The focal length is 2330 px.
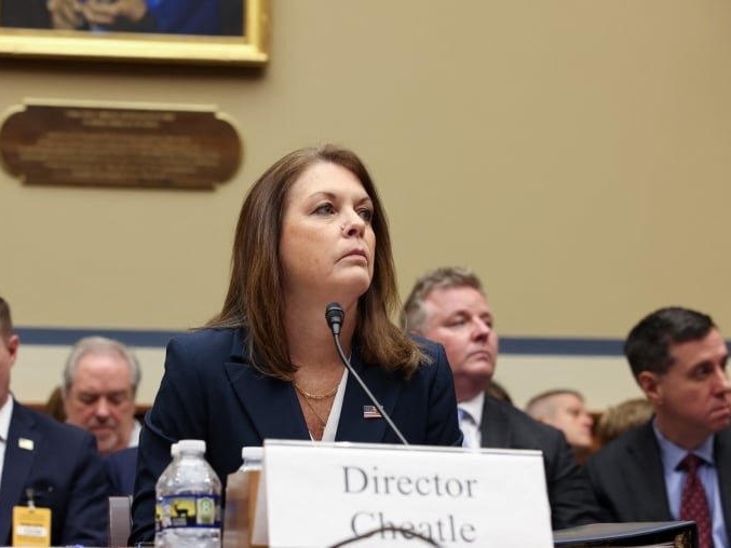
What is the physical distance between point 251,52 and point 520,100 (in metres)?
1.60

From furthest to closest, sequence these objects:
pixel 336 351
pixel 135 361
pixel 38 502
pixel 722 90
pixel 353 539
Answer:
pixel 722 90
pixel 135 361
pixel 38 502
pixel 336 351
pixel 353 539

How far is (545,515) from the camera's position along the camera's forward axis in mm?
4056

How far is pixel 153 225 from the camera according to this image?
41.4ft

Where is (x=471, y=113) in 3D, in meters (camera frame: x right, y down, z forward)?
(0.59, -0.90, 13.03)

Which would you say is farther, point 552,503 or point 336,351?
point 552,503

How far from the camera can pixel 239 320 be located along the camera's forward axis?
19.0 ft

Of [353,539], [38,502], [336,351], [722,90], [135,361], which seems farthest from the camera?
[722,90]

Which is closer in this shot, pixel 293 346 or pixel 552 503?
pixel 293 346

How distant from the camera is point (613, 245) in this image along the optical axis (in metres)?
13.0

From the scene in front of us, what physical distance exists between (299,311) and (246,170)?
7.08 meters

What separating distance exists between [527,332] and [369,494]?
8.96 m

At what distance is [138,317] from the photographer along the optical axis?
41.0ft

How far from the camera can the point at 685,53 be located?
1326cm

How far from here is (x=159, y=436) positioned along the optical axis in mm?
5368

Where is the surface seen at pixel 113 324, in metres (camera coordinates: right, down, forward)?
(-1.35, 0.27, 12.48)

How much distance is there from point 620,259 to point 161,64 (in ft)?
9.11

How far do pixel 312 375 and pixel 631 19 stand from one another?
7.94 meters

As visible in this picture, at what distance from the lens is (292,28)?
12914mm

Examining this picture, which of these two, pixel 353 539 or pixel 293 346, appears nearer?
pixel 353 539

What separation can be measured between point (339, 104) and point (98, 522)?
4.67 m

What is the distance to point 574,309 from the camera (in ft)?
42.4

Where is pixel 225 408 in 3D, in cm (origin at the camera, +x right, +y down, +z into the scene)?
(-33, 31, 544)
